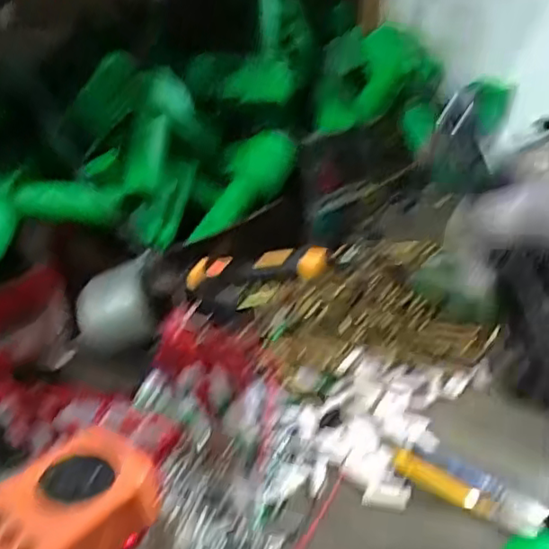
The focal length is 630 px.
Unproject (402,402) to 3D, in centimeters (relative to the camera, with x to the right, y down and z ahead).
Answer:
(9.1, 9.1, 44.9)

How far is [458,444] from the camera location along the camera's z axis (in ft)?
1.339

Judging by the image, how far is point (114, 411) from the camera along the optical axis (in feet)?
1.310

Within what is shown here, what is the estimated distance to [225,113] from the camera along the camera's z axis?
71.9cm

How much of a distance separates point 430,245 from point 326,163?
0.470 feet

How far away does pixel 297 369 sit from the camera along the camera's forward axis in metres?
0.482

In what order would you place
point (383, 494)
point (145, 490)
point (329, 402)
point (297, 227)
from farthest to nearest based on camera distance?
1. point (297, 227)
2. point (329, 402)
3. point (383, 494)
4. point (145, 490)

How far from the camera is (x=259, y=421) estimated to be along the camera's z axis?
418 mm

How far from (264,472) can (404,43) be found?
18.25 inches

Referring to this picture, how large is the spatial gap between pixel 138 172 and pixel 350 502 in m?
0.362

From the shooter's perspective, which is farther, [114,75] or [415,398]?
[114,75]

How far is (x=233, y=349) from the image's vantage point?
18.97 inches

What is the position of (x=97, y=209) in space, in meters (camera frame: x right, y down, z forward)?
(-0.168, -0.061, 0.589)

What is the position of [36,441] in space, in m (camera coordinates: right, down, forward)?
(-0.148, 0.104, 0.386)

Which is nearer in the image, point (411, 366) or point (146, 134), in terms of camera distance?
point (411, 366)

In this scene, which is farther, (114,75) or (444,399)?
(114,75)

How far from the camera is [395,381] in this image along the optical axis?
471 millimetres

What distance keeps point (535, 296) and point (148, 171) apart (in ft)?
1.269

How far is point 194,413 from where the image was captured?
40.5cm

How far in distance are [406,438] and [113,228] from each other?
1.114 ft

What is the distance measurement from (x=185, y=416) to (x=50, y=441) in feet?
0.275

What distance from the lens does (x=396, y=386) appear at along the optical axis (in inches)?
18.31

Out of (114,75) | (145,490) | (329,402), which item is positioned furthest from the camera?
(114,75)
